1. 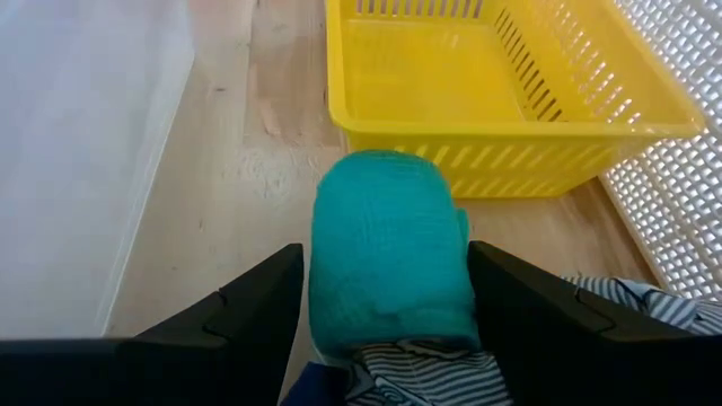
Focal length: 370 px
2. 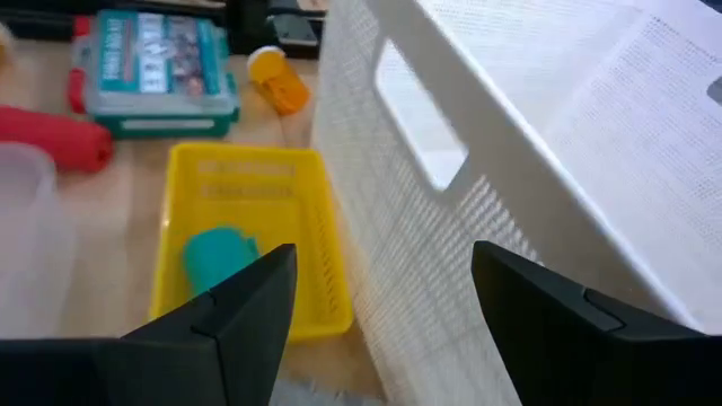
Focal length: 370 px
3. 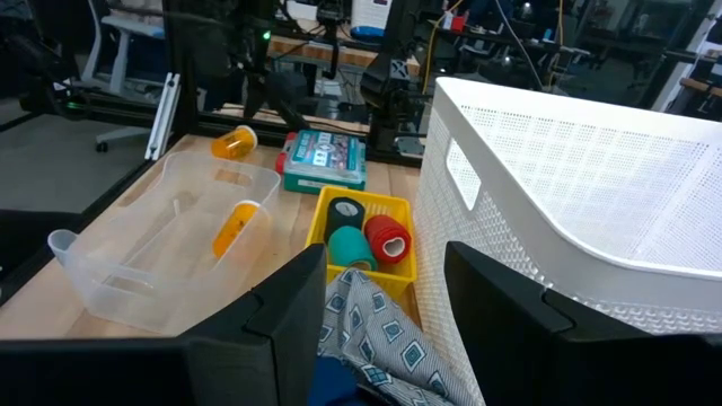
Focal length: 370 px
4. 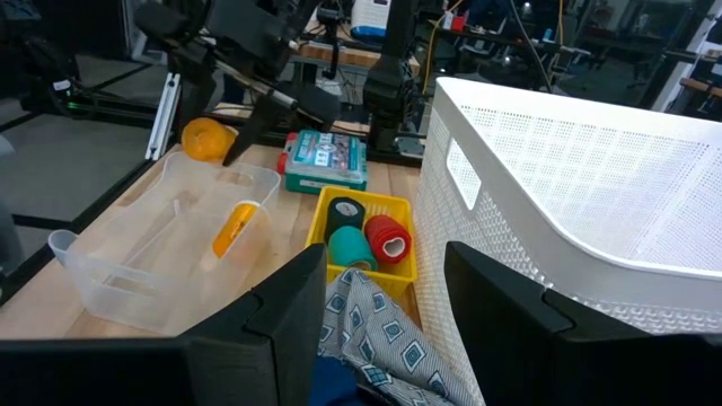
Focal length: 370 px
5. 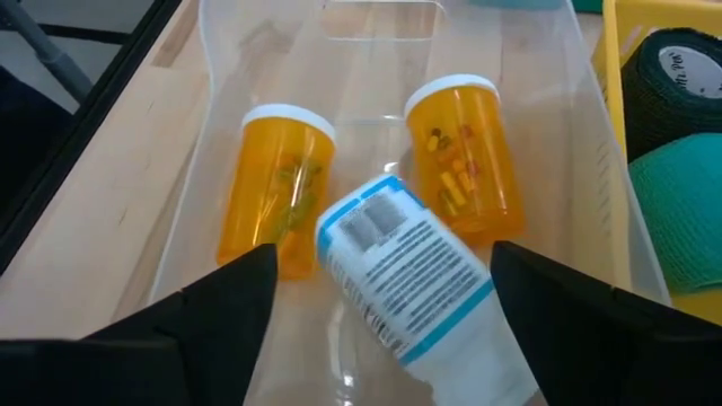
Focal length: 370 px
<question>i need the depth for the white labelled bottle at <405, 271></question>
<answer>119 mm from the camera.</answer>
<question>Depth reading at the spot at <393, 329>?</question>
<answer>Somewhere near 114 mm.</answer>
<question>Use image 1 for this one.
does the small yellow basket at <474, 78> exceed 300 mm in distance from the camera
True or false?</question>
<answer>false</answer>
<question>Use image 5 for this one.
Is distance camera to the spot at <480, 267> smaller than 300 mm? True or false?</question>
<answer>true</answer>
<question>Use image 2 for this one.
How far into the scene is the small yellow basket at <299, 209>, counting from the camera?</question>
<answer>Roughly 325 mm.</answer>
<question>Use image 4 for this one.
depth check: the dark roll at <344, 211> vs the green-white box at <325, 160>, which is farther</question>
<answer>The green-white box, I'd say.</answer>
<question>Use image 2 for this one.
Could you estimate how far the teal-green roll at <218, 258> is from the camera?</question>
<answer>Looks like 240 mm.</answer>
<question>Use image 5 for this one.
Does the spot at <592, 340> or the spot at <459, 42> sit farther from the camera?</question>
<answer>I think the spot at <459, 42>.</answer>
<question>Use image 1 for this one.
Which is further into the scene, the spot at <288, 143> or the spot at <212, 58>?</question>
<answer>The spot at <212, 58> lies farther out.</answer>
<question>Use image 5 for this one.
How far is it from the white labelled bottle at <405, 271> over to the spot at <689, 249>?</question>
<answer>Close to 104 mm.</answer>
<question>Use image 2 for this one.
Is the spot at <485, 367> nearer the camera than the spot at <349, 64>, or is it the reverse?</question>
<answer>The spot at <485, 367> is nearer.</answer>
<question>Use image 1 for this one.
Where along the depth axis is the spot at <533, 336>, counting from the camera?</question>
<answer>Around 75 mm.</answer>
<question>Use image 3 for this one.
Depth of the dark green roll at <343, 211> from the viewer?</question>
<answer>Approximately 442 mm.</answer>
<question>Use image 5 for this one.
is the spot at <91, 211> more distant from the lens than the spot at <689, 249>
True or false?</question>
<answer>true</answer>
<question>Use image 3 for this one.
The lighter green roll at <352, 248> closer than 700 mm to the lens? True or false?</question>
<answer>true</answer>
